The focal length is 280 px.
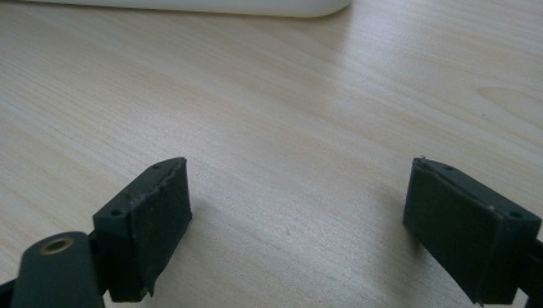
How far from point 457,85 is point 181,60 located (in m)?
0.146

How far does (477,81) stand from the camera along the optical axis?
5.67 inches

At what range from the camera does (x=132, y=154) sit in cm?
12.2

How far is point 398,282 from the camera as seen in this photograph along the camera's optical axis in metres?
0.098

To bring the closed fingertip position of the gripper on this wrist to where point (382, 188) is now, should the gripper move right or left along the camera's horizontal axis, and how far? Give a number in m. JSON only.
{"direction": "right", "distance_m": 0.038}

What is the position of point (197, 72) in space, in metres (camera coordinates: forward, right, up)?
(0.145, -0.038, 0.043)

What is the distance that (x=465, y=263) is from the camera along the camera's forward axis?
65 millimetres

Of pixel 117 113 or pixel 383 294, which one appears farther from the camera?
pixel 117 113

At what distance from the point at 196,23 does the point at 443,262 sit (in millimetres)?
165

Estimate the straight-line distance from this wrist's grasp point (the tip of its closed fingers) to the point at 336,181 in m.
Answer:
0.019

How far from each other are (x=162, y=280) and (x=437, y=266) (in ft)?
0.325

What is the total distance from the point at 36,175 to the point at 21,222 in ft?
0.069

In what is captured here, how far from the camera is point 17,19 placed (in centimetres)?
15.8

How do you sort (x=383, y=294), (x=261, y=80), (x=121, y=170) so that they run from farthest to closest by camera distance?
(x=261, y=80), (x=121, y=170), (x=383, y=294)

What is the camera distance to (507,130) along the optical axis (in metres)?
0.130

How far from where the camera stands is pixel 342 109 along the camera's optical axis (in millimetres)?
134

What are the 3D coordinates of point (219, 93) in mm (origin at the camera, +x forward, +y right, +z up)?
(139, -25, 31)

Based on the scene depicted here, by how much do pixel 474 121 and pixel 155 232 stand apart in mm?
146

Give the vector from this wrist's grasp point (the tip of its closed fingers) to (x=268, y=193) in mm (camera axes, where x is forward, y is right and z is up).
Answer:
(2, -10, -7)

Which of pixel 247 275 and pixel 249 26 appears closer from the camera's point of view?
pixel 247 275

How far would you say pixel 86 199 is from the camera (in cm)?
11.1

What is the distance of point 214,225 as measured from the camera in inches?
4.23

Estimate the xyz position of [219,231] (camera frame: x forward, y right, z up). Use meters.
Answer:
(0.106, -0.019, -0.029)

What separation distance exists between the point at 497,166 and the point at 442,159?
0.93 inches

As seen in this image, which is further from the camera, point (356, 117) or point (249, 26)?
point (249, 26)

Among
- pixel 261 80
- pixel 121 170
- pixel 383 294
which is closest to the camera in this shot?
pixel 383 294

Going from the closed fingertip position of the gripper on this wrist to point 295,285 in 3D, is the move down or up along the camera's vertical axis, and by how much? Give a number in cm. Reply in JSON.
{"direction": "down", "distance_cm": 3.7}
